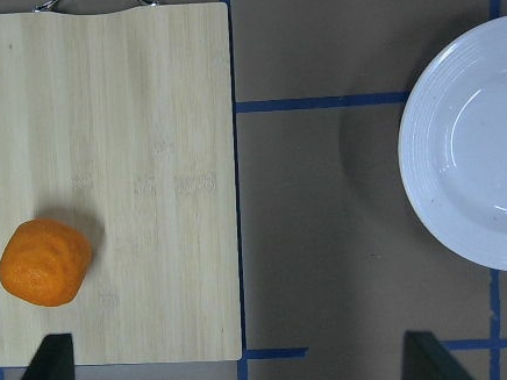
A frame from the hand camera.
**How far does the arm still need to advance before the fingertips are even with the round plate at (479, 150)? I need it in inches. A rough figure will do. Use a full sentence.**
Along the gripper's pointing direction, the round plate at (479, 150) lies ahead of the fingertips by 13 in.

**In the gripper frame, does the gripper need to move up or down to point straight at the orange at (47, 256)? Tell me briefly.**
Shift down.

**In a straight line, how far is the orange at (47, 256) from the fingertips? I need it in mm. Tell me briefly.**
The orange at (47, 256) lies roughly 307 mm from the fingertips.

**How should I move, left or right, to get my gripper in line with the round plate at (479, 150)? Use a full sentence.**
Relative to the gripper, the round plate at (479, 150) is on the right.

